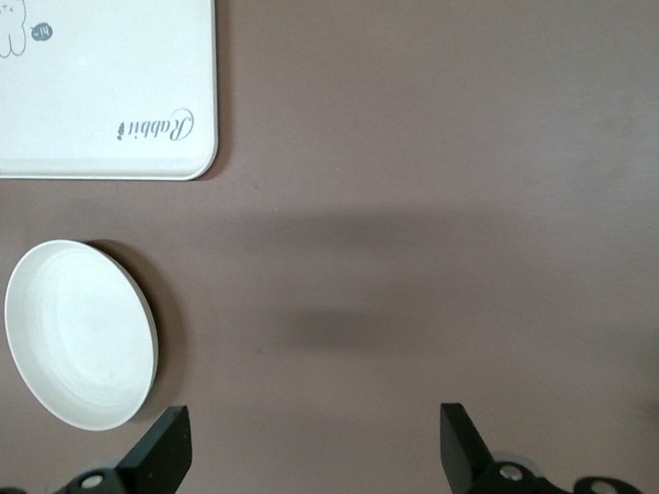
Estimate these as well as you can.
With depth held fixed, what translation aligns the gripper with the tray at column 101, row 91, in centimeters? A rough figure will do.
21 centimetres to the left; 18 centimetres up.
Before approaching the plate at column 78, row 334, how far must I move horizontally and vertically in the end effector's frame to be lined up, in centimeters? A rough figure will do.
27 centimetres to the left; 5 centimetres down.
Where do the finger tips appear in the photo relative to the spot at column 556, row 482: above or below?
Above.
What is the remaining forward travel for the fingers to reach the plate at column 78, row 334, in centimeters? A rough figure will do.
28 centimetres.
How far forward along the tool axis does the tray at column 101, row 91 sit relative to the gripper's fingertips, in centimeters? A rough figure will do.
25 centimetres.
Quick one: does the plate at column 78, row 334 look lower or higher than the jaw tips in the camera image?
Higher.
